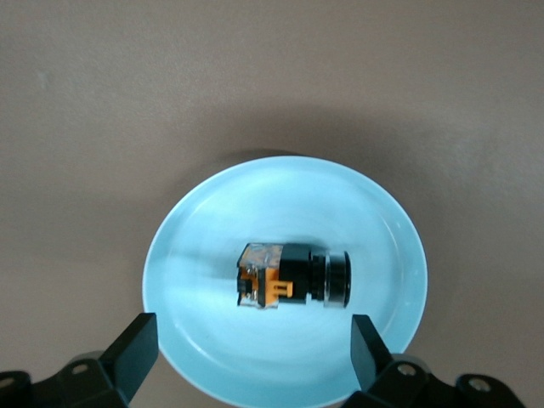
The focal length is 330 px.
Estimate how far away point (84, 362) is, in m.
0.11
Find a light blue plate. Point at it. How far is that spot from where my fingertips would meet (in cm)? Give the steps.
Where the fingertips would meet: at (254, 332), depth ~ 16.4 cm
Light blue plate: at (282, 357), depth ~ 24.7 cm
Ahead = object depth - fingertip depth = 24.7 - 16.4 = 8.3 cm
Right of the fingertips ~ 1.6 cm
Down from the fingertips ~ 5.1 cm
Total distance = sqrt(ahead**2 + right**2 + down**2) = sqrt(8.3**2 + 1.6**2 + 5.1**2) = 9.9 cm
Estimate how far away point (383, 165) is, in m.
0.22
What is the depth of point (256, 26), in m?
0.19
